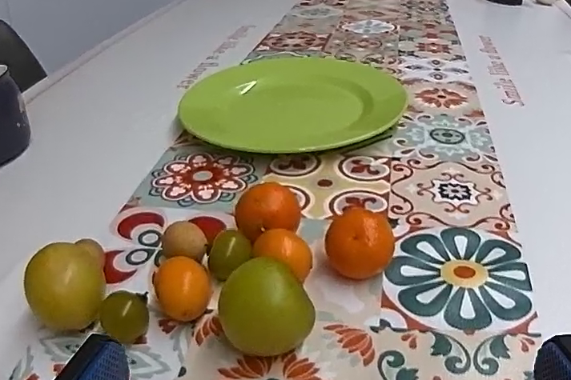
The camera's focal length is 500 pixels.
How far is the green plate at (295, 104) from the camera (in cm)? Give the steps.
True size ~ 21.8 cm
Edges: (178, 105), (405, 105)
Size in pixels = 405 - 178 = 227 px
Depth = focal length * true size / size in pixels = 500 * 21.8 / 227 = 48.0 cm
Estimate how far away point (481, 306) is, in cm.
27.0
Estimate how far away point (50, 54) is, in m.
1.223
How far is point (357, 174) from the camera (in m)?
0.388
